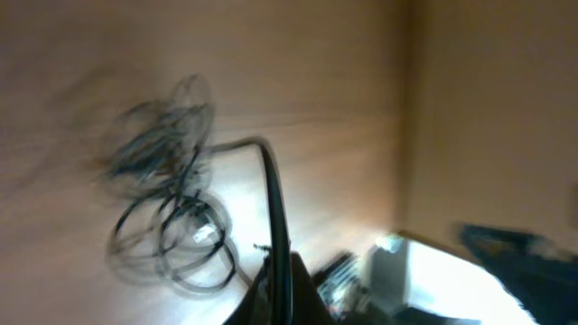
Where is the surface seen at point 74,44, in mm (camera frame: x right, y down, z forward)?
(-182, -100, 245)

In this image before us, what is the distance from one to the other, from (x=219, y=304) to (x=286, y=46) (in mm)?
388

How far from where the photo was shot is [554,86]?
634mm

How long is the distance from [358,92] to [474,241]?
0.375 m

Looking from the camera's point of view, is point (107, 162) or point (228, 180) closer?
point (107, 162)

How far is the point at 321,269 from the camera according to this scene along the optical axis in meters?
0.616

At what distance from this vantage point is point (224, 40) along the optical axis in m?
0.349

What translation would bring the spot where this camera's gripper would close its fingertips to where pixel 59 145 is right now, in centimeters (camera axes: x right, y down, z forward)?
(-19.8, -4.9, 15.5)

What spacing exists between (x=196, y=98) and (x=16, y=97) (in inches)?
6.07

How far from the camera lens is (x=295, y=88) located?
456 millimetres

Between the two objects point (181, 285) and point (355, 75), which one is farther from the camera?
point (355, 75)

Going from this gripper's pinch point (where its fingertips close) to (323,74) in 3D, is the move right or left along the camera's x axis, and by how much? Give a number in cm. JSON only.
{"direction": "right", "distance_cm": 5.9}

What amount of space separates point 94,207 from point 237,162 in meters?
0.172

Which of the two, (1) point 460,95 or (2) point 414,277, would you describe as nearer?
(1) point 460,95

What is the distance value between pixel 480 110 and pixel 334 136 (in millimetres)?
448

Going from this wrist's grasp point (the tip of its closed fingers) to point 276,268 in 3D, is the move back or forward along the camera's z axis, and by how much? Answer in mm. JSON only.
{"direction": "back", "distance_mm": 17}

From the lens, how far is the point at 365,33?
573 mm

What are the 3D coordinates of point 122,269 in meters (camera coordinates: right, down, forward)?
(-0.178, 0.113, 0.310)

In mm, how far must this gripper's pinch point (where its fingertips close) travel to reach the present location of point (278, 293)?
30

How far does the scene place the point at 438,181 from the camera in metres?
0.851

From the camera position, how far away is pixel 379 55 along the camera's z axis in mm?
631

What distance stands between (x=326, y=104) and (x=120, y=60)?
33.6cm

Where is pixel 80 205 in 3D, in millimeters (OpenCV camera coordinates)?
(-194, 39, 270)

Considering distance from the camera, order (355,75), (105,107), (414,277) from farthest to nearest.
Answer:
1. (414,277)
2. (355,75)
3. (105,107)

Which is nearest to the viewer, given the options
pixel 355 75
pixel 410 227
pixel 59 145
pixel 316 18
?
pixel 59 145

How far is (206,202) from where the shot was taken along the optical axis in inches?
14.69

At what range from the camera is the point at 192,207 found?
36.0 cm
